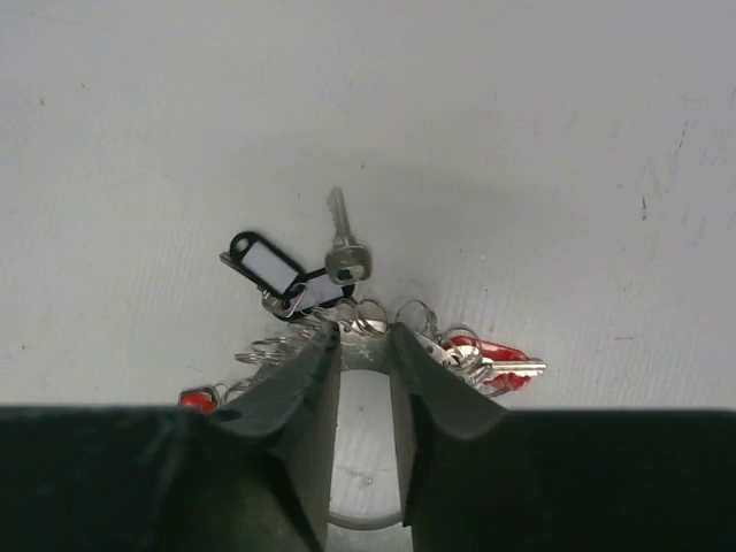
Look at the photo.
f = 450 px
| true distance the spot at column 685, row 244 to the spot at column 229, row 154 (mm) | 252 |
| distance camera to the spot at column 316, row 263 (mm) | 249 |
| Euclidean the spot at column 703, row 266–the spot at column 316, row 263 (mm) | 204 |
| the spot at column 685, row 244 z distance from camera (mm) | 232 |
